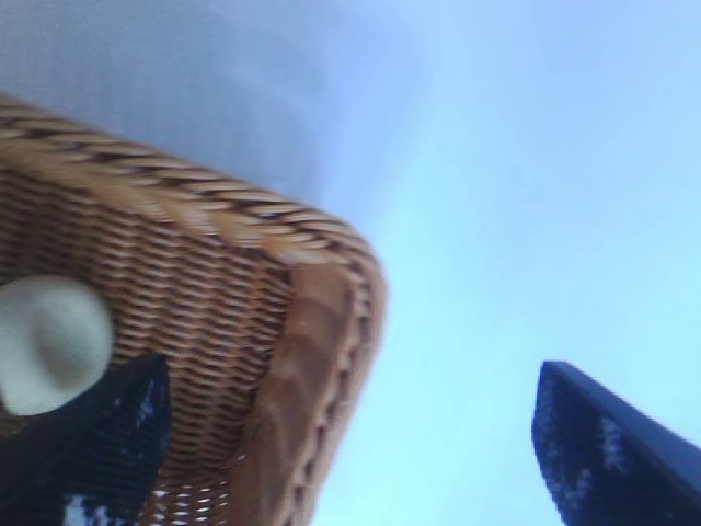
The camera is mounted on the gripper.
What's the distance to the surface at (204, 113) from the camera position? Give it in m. 0.271 m
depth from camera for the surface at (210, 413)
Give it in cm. 28.7 cm
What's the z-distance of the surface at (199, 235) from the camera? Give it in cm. 27.4 cm
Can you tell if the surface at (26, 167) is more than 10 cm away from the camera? yes
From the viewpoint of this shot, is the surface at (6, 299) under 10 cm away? no
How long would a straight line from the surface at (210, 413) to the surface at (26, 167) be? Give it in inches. 5.7 in
